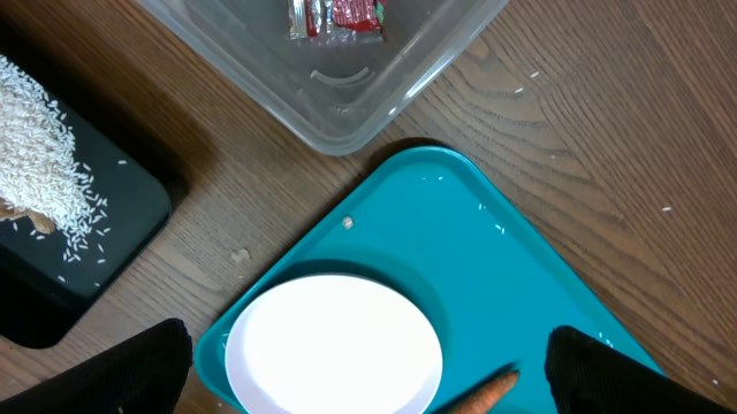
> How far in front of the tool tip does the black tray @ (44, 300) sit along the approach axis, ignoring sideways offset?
The black tray @ (44, 300): 17.3 cm.
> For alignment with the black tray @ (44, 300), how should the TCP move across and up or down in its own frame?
It's 27.2 cm to the left and 13.4 cm down in the gripper's frame.
